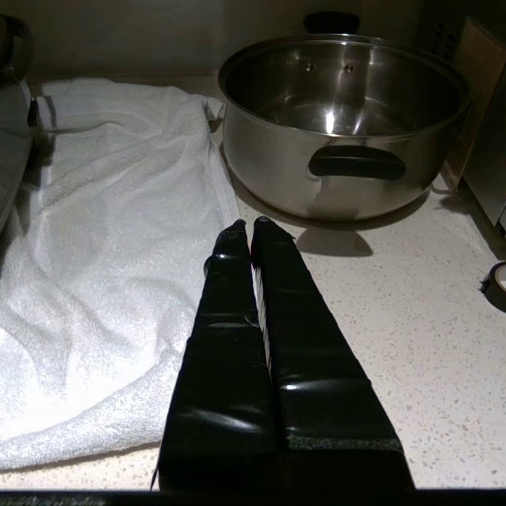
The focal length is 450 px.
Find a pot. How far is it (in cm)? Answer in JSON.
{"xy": [346, 109], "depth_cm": 56.5}
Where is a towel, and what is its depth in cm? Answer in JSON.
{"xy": [9, 377], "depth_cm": 34.0}
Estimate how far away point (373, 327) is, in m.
0.383
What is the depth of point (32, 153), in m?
0.546
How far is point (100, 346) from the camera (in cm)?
36.0
